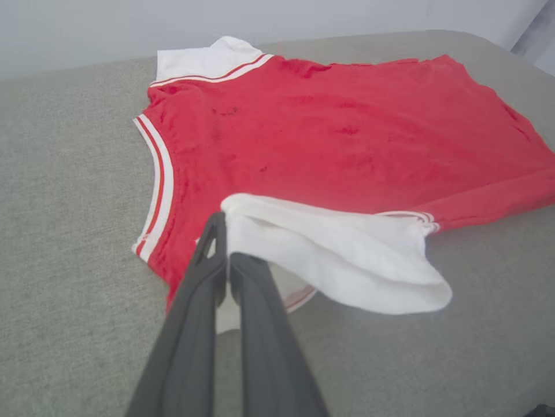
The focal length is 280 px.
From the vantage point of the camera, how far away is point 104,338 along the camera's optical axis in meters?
0.17

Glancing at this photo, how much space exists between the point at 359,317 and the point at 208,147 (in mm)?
185

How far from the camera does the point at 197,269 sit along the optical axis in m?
0.08

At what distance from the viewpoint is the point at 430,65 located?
16.76 inches

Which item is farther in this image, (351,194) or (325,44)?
(325,44)

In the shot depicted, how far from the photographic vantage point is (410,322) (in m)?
0.22

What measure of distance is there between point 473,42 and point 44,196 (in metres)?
0.72

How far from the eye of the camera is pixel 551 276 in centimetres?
27.0

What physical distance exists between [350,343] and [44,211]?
0.25 metres

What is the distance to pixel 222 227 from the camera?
0.09 meters

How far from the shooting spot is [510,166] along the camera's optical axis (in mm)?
322

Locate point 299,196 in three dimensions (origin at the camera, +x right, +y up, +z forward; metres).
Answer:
(0.019, 0.010, 0.244)

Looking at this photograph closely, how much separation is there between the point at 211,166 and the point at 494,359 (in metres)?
0.26

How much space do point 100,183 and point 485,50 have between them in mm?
668

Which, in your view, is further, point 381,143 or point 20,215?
point 381,143

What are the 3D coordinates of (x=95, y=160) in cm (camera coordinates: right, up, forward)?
(-16.7, 4.4, 23.8)

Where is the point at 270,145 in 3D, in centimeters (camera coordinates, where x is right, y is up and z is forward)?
(-0.7, 6.2, 27.8)

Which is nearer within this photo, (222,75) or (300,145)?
(300,145)

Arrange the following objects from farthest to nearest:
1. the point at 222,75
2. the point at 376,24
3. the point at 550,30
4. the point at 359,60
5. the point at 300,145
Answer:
the point at 550,30, the point at 376,24, the point at 359,60, the point at 222,75, the point at 300,145

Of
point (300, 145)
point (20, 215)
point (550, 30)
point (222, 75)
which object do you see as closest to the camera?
point (20, 215)

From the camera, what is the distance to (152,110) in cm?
27.6

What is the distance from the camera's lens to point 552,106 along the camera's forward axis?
436 mm

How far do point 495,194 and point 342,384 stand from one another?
0.23 metres
